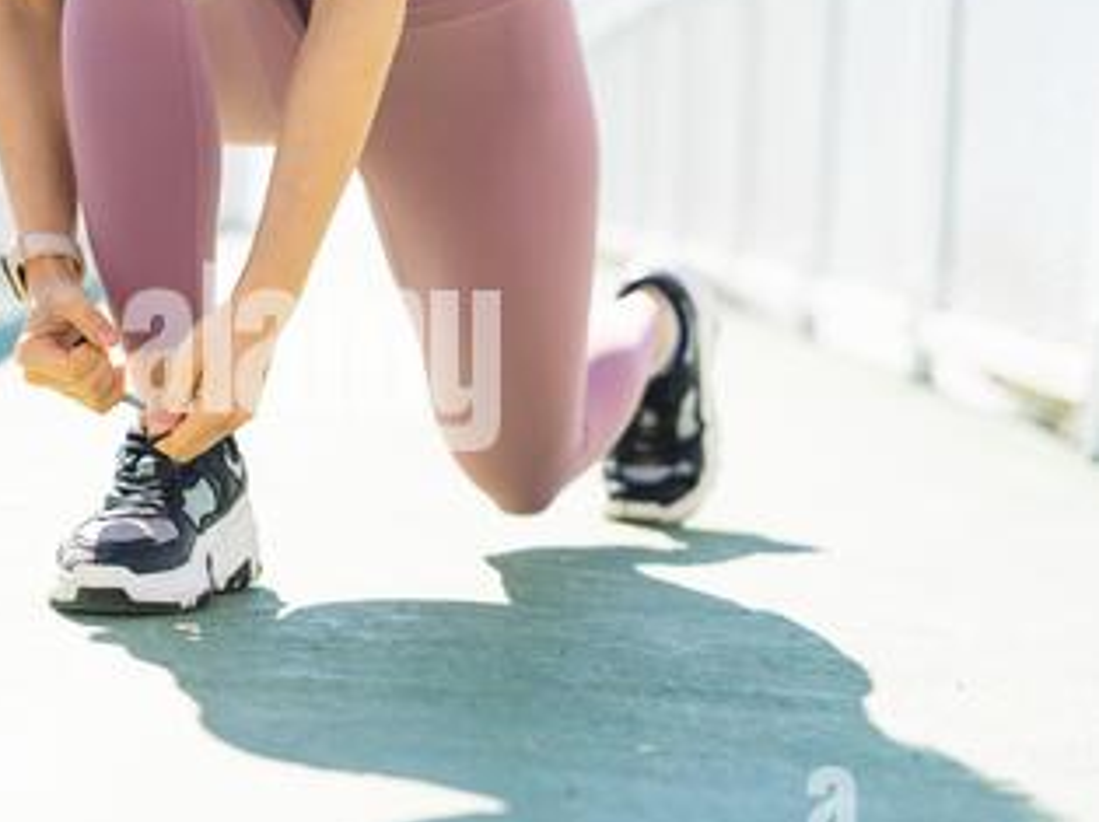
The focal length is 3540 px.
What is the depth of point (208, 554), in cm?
288.8
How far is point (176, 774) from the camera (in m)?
2.38
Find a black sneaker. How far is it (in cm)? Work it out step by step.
Location: (670, 424)
Opposite edges: (652, 522), (687, 281)
Size in the image = √((687 - 652)² + (522 - 281)²) = 244 px
Actual size ≈ 24.0 cm
Distance = focal length × actual size / size in the image = 3540 × 24.0 / 244 = 348.2 cm
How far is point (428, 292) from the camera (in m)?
3.17
